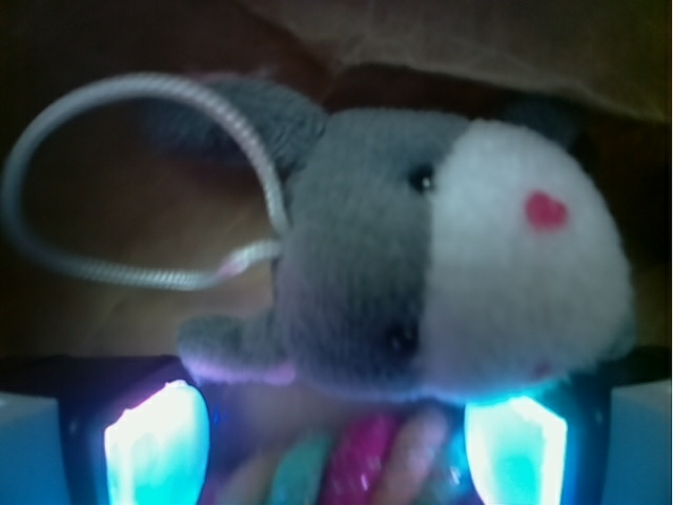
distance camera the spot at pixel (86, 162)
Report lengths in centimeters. 8.7
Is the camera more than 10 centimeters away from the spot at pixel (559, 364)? nope
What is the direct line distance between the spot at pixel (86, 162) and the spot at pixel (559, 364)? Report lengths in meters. 0.114
